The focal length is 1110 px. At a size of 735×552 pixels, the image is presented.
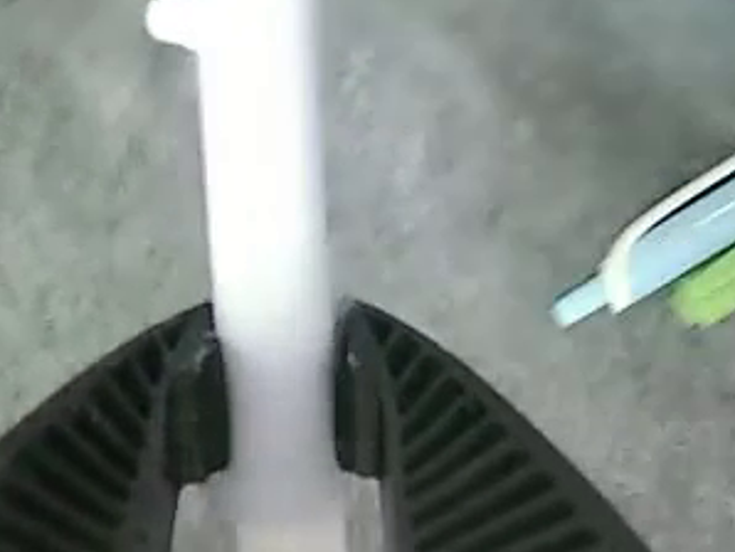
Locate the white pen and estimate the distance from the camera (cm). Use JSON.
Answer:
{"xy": [255, 18], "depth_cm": 12.1}

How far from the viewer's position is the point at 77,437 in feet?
0.349

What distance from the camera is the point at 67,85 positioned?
20.7 centimetres

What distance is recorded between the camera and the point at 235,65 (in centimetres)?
12.2

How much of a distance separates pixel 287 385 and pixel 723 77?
0.125 metres

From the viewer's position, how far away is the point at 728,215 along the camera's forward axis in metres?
0.221

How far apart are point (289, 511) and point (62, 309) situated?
10.5 cm

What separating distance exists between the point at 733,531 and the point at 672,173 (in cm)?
8.1

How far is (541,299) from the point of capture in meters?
0.227

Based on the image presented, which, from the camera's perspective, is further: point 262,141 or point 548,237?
point 548,237

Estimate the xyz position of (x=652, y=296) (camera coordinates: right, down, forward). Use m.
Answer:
(0.058, 0.004, 0.228)

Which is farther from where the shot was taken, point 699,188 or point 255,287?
point 699,188

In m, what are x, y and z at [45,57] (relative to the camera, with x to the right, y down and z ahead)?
(-0.060, -0.041, 0.205)

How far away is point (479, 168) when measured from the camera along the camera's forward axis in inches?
8.52

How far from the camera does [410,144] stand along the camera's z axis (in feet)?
0.702

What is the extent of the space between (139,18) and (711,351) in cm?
13.3

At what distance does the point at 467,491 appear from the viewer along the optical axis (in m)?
0.104

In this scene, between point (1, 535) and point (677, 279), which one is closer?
point (1, 535)
